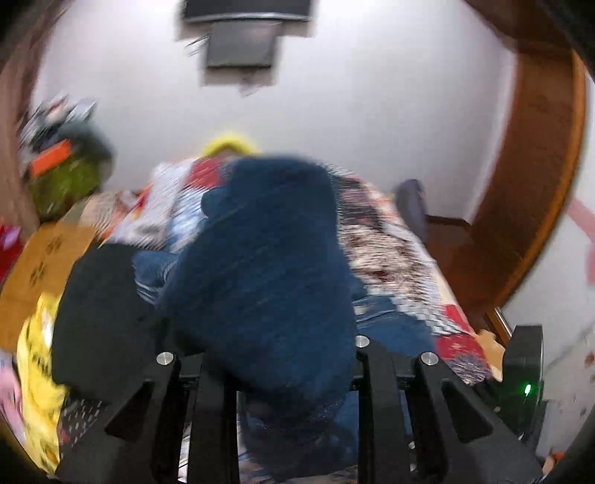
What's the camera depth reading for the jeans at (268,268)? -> 6.4 cm
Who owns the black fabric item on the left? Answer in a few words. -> Can't tell from the photo.
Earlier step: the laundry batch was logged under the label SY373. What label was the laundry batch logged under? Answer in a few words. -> SY373
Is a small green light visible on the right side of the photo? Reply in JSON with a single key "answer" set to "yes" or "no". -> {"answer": "yes"}
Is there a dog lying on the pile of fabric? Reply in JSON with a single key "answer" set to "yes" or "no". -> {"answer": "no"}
